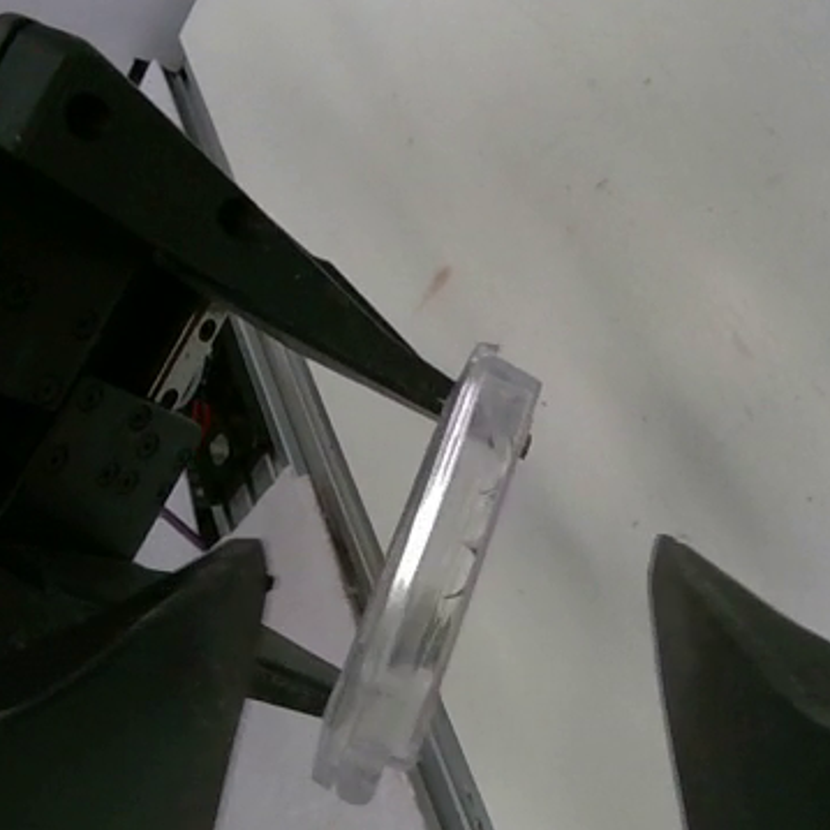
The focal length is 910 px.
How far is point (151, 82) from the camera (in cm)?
73.2
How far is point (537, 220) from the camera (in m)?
0.408
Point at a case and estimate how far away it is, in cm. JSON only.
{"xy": [428, 558], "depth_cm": 12.4}
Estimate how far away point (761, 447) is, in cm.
31.7
